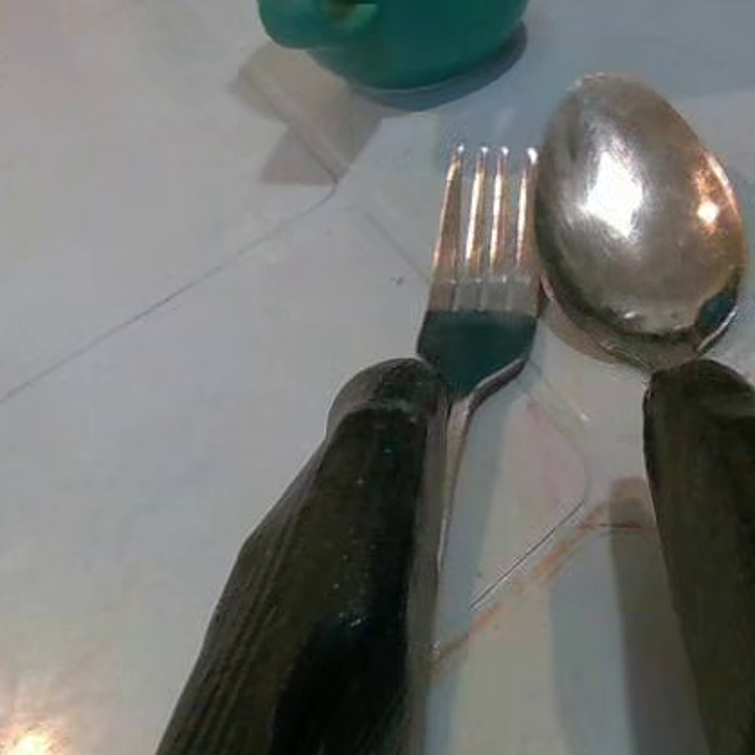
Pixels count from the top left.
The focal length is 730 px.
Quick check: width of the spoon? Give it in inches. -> about 1.5 inches
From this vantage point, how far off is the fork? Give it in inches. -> about 5.7 inches
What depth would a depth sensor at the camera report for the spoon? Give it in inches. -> about 5.0 inches
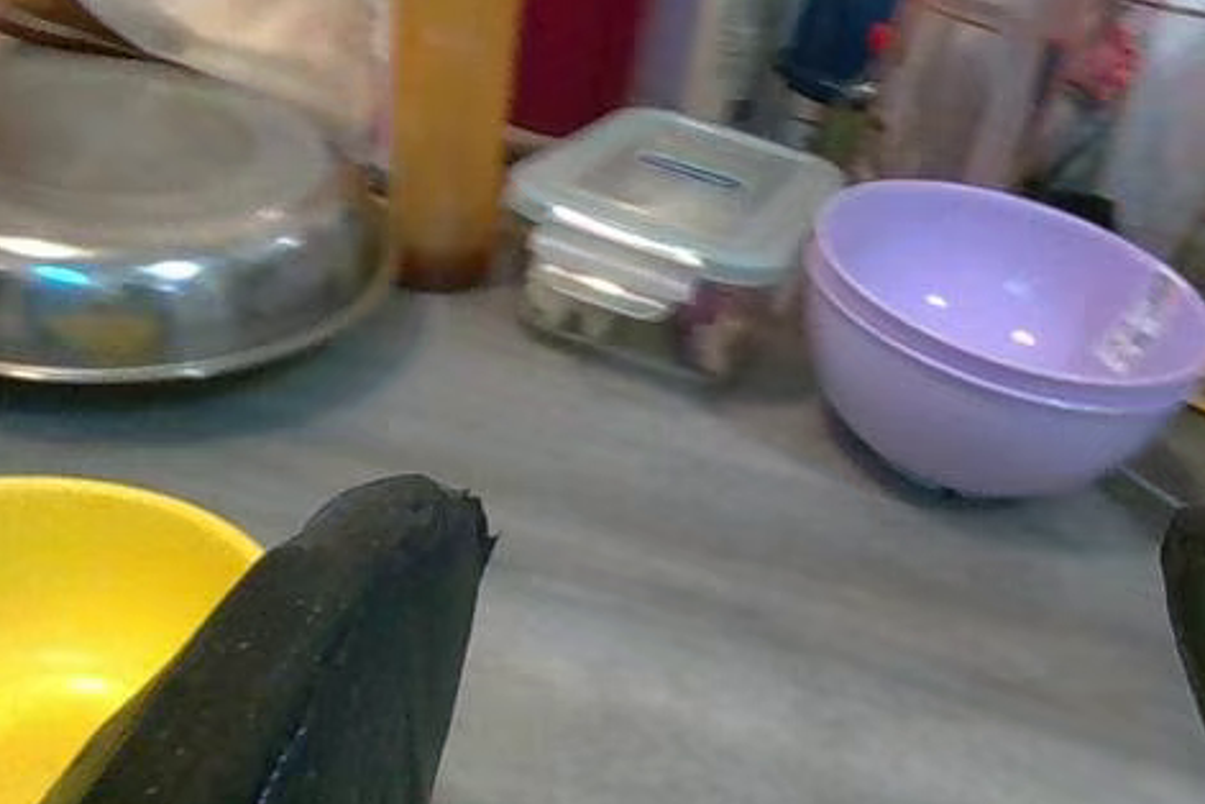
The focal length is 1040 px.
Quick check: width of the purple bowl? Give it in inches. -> about 5.1 inches
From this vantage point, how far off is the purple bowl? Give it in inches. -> about 16.2 inches
